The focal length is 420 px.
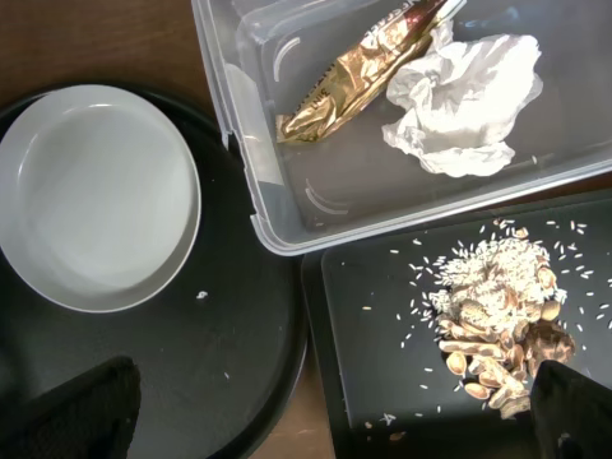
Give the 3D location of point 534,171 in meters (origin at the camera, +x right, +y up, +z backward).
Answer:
(0.176, 0.045, -0.307)

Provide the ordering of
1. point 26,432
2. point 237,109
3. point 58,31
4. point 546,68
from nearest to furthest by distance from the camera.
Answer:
1. point 26,432
2. point 237,109
3. point 546,68
4. point 58,31

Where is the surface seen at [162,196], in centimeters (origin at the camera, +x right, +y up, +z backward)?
(-12.1, 2.8, -35.9)

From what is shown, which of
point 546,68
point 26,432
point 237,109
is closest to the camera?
point 26,432

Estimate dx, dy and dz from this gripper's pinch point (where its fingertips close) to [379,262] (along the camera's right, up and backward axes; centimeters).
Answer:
(5.4, 0.8, -23.9)

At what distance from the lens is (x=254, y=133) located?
274 mm

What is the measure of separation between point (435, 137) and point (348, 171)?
79mm

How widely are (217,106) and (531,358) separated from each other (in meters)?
0.28

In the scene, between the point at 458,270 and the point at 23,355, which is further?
the point at 23,355

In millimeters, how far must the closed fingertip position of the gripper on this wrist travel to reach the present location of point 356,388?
267

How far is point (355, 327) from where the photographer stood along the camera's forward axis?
339mm

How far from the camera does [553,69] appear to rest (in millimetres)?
306

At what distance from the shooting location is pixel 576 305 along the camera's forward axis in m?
0.31

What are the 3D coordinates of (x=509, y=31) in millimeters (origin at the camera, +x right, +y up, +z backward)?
(158, 154, -310)

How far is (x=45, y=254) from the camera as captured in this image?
0.38 meters

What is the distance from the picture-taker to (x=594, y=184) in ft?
1.00

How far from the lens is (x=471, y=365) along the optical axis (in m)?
0.32

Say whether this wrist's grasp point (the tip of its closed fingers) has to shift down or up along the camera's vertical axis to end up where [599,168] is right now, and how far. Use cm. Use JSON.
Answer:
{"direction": "up", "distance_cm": 6.8}

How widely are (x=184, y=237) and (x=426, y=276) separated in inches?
7.95

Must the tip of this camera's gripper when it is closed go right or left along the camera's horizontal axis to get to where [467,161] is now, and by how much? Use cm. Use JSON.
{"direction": "right", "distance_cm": 10.6}

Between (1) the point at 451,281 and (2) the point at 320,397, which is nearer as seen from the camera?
(1) the point at 451,281

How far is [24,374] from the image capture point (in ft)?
1.28

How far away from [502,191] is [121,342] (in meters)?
0.33

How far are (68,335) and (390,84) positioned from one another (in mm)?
351

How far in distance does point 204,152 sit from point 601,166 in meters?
0.28

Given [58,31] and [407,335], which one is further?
[58,31]

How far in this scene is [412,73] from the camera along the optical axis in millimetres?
295
